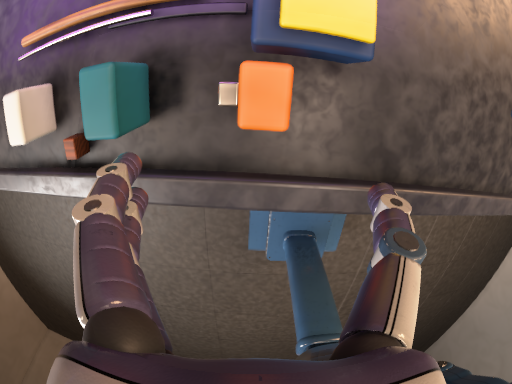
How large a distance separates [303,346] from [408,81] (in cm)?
74.8

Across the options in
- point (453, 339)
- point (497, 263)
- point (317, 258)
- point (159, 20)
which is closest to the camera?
point (159, 20)

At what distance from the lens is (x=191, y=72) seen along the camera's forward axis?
1.020 ft

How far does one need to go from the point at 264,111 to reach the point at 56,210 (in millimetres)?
2119

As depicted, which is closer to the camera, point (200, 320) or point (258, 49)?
point (258, 49)

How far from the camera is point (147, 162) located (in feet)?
1.241

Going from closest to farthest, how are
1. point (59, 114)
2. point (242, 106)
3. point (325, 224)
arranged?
point (242, 106), point (59, 114), point (325, 224)

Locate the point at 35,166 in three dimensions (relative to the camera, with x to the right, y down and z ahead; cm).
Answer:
(-52.9, -6.1, 37.5)

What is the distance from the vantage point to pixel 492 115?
0.311m

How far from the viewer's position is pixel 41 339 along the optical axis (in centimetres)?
263.4

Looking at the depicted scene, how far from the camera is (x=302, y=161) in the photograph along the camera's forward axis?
0.378 metres

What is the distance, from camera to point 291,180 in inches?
14.30

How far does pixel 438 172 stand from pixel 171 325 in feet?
8.730

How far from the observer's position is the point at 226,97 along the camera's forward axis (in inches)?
10.03

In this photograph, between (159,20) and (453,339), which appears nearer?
(159,20)

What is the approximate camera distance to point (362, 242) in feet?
5.132

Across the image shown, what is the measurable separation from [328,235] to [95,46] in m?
1.286

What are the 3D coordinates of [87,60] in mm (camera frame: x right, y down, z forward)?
(-297, -232, 286)

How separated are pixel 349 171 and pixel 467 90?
32.4cm

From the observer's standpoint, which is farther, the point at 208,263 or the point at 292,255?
the point at 208,263

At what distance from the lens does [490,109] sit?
306mm

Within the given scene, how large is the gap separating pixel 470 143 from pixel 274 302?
1.897m

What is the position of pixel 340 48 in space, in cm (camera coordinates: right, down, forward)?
(9.7, -16.4, 21.8)
